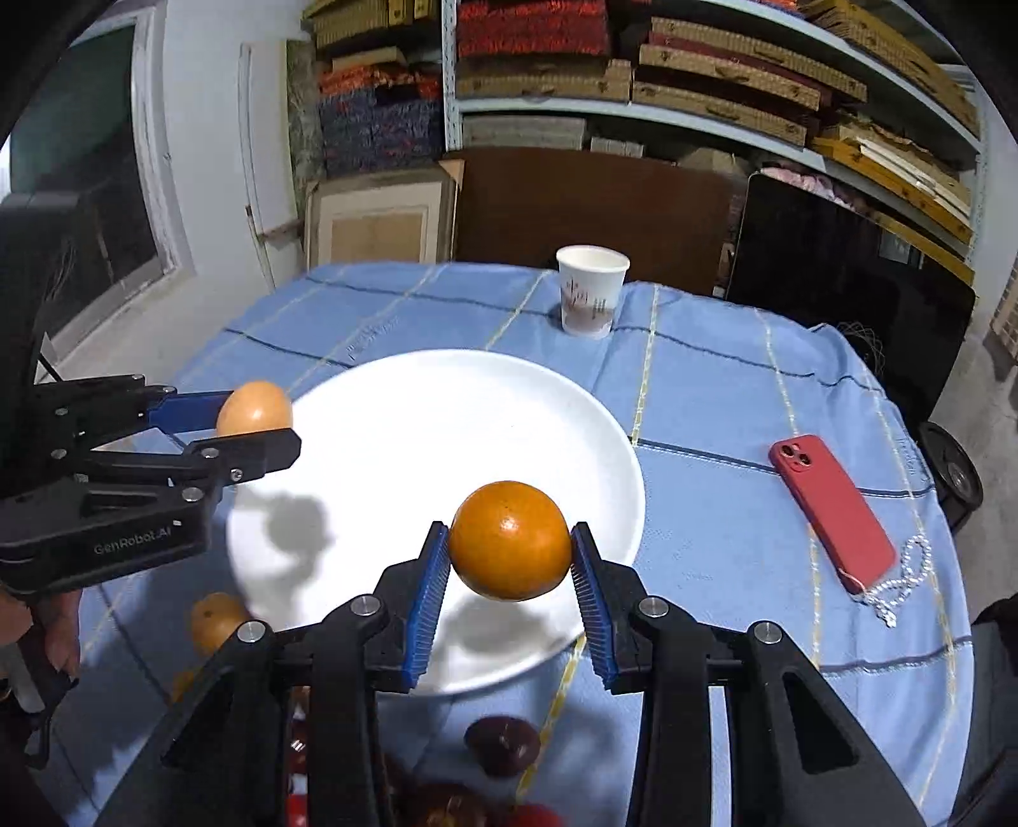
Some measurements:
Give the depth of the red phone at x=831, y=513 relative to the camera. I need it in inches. Looks like 8.8 in.
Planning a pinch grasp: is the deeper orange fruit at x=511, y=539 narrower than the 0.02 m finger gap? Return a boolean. false
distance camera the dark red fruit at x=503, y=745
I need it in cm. The camera is 12.9 cm from the dark red fruit at x=503, y=745.
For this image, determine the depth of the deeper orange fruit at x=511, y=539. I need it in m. Approximately 0.102 m.
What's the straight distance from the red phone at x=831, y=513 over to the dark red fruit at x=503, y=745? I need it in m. That's roughly 0.278 m.
